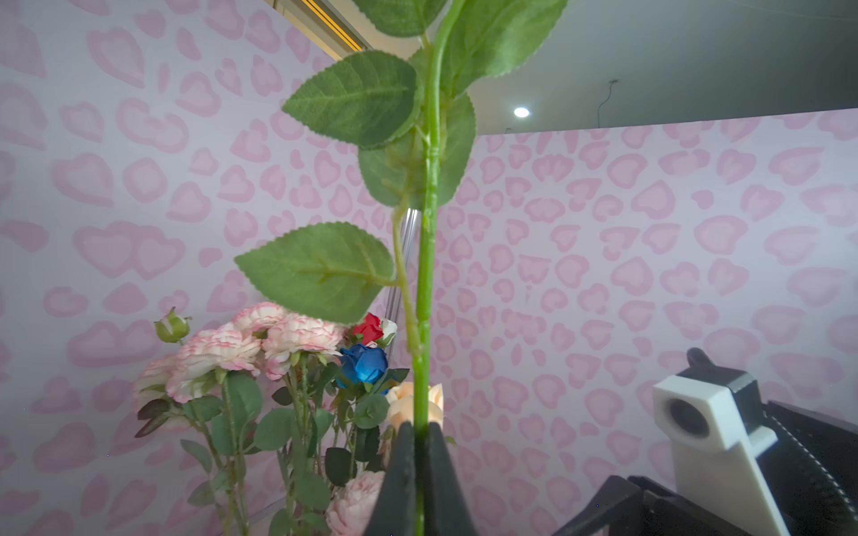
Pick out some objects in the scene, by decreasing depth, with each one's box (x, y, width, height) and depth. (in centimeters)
green flower bud: [154, 307, 36, 36], 33.9 cm
blue rose: [341, 344, 47, 40], 33.7 cm
pink flower: [231, 302, 58, 33], 32.3 cm
pink flower: [134, 354, 42, 57], 30.6 cm
pink flower: [262, 312, 83, 69], 28.4 cm
pink flower: [166, 322, 95, 81], 26.6 cm
peach rose: [385, 382, 58, 49], 23.5 cm
pink flower: [325, 472, 60, 64], 23.2 cm

